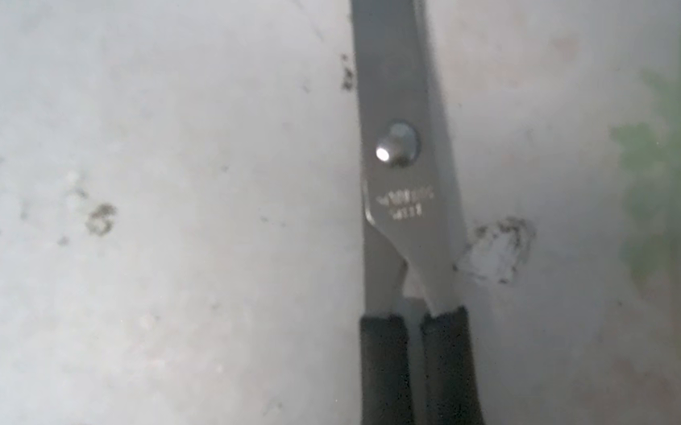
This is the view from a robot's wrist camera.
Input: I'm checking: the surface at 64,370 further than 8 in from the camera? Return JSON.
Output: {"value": false}
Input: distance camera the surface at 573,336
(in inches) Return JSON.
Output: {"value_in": 3.3}
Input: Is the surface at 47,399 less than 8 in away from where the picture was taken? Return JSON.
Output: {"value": true}
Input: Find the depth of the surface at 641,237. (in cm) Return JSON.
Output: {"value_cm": 8.0}
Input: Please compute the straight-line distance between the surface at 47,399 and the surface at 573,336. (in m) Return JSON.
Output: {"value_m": 0.086}
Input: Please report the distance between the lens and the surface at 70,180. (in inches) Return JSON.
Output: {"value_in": 3.4}
